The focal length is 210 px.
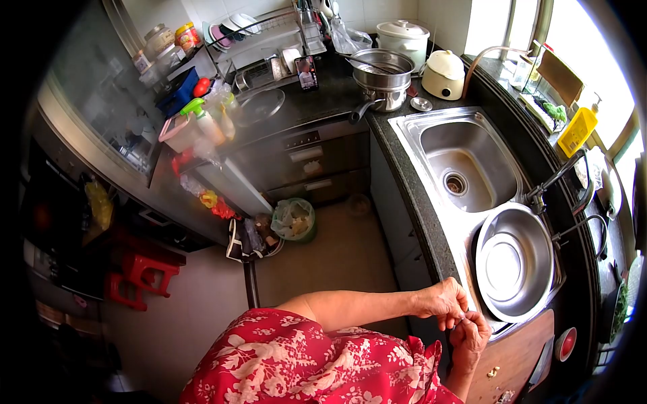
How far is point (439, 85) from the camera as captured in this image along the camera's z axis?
0.648 m

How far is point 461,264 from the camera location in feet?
1.420

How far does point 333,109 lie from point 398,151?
1.011 feet

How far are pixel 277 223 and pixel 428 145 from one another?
895mm

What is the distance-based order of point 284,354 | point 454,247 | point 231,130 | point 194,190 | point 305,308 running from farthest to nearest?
1. point 194,190
2. point 231,130
3. point 454,247
4. point 305,308
5. point 284,354

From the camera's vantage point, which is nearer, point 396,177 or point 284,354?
point 284,354

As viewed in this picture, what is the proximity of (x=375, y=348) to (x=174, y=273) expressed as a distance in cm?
187.9

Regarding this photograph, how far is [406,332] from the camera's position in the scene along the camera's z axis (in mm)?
1014

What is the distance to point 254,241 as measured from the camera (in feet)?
3.985

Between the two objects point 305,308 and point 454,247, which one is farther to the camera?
point 454,247

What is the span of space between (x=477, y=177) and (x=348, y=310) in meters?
0.757

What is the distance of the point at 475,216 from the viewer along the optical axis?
1.616ft

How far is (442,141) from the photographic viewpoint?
29.99 inches

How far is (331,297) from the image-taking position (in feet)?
1.016

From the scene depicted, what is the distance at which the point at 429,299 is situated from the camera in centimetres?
27.2

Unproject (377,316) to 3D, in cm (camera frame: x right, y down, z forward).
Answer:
(7.0, 18.0, 29.2)

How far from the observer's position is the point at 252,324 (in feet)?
0.618

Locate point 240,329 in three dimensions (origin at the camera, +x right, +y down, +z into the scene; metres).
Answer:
(-0.097, 0.131, 0.170)

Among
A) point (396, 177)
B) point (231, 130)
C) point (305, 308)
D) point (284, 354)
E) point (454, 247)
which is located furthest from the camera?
point (231, 130)

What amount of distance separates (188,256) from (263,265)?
0.766 meters

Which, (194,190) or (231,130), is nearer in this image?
(231,130)

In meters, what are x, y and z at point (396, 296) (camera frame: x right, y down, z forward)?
(0.098, 0.146, 0.294)

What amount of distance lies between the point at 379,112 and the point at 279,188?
66.5cm
